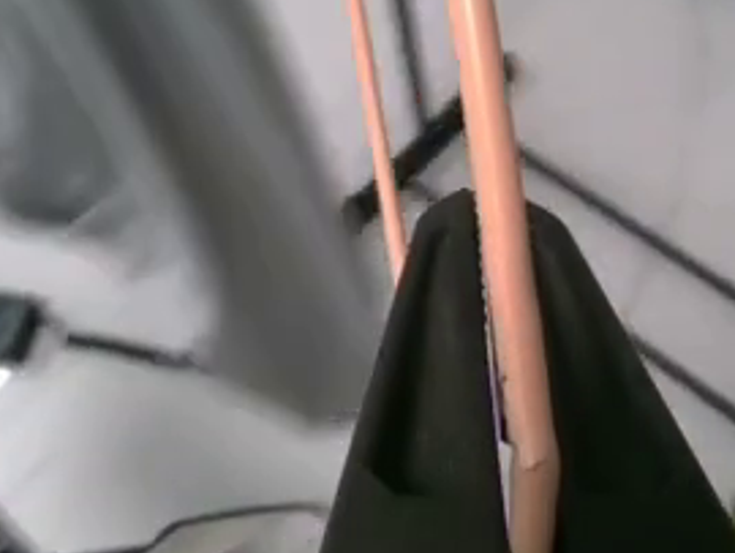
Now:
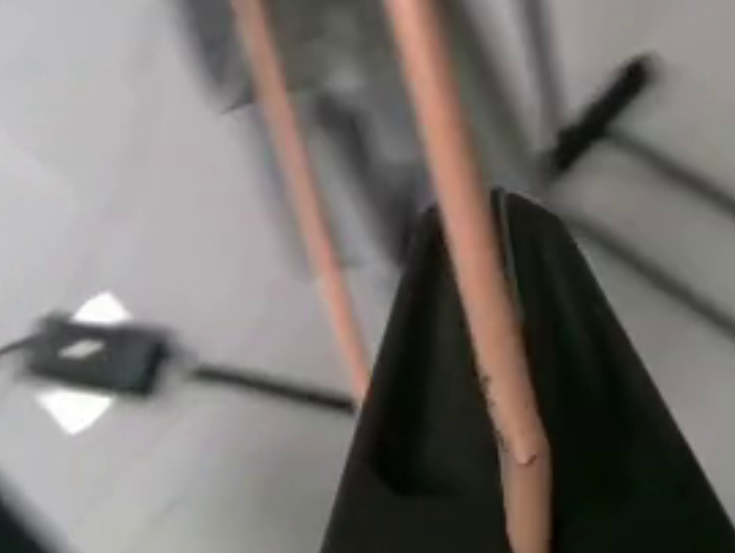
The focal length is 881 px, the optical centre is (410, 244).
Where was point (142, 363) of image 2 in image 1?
[15, 330]
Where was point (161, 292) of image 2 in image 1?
[32, 266]
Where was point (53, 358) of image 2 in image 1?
out of view
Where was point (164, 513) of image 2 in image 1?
[31, 474]
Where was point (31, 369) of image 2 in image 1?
out of view
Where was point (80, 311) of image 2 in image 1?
out of view
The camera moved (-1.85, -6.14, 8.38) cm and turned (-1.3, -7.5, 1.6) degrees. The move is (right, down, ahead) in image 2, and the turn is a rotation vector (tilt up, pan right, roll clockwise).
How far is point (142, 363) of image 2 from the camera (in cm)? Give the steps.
Same point in image 1: (15, 330)
Lens distortion: small
With the camera's turn undone = (15, 330) rotated by (1.3, 7.5, -1.6) degrees = (149, 315)
Disparity in y = 315 - 363 = -48 px
Pixels from centre = 315 - 244 = 71 px
Depth = (focal length * move down - pixels from centre * move ahead) / disparity = (881 * (-6.14) - 71 * 8.38) / (-48) = (-5409.34 - 594.98) / (-48) = -6004.32 / (-48) = 125.1 cm
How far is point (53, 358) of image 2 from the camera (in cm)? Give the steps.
Same point in image 1: out of view, so can't triangulate
Estimated depth: about 128.9 cm
